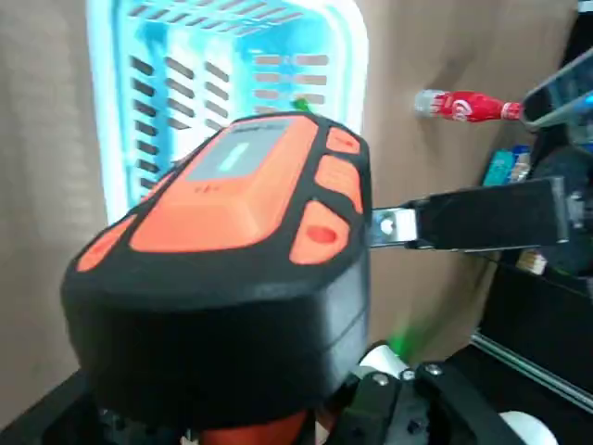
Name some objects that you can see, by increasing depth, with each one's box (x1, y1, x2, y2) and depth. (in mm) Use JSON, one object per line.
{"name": "light blue plastic basket", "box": [88, 0, 368, 222], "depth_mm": 401}
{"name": "red plastic bottle", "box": [415, 90, 523, 122], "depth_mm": 641}

